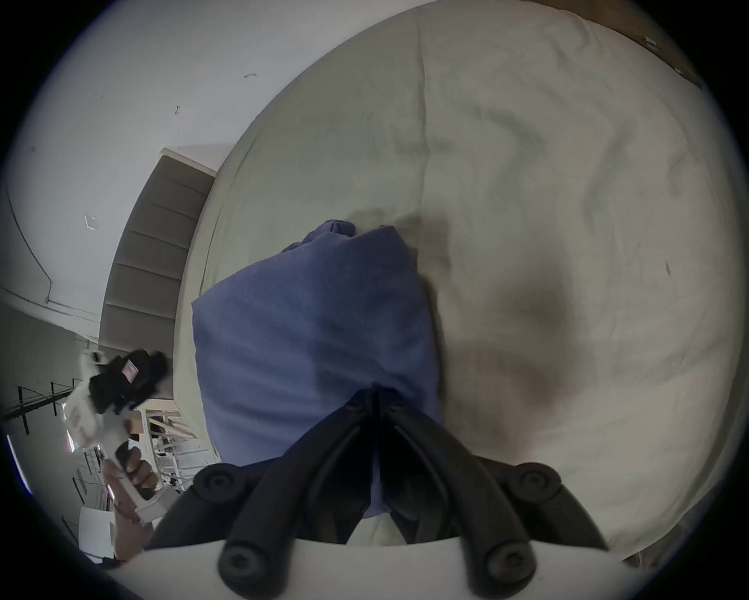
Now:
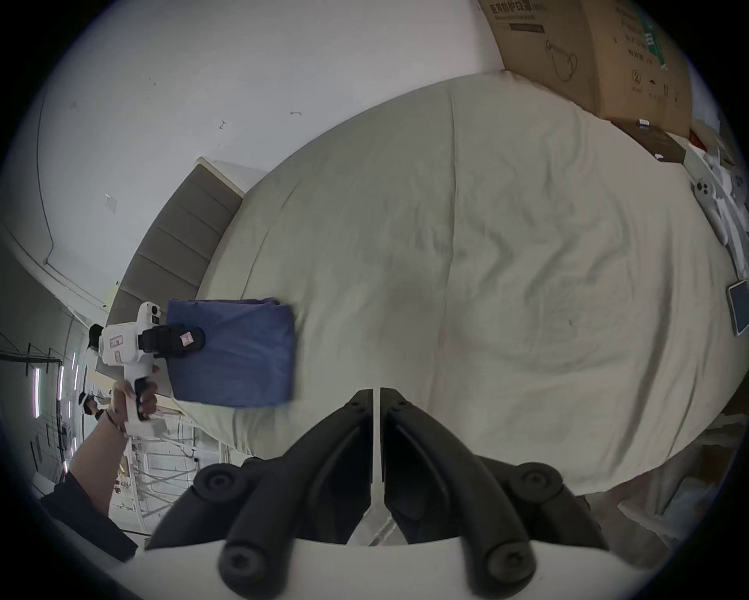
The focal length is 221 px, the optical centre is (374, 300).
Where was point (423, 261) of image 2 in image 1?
[379, 179]
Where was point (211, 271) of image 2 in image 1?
[188, 261]
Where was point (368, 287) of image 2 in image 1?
[301, 241]
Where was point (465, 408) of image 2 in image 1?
hidden
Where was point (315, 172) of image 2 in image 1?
[269, 126]
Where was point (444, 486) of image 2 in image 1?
on the gripper
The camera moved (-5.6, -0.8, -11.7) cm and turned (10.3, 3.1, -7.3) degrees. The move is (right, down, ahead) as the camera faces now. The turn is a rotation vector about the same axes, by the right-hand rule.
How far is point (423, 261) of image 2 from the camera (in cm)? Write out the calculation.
In image 1: (379, 179)
Lens distortion: too large to triangulate
Depth ~ 26.6 cm
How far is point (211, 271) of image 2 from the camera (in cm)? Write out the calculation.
In image 1: (188, 261)
Lens distortion: too large to triangulate
Depth ~ 75.2 cm
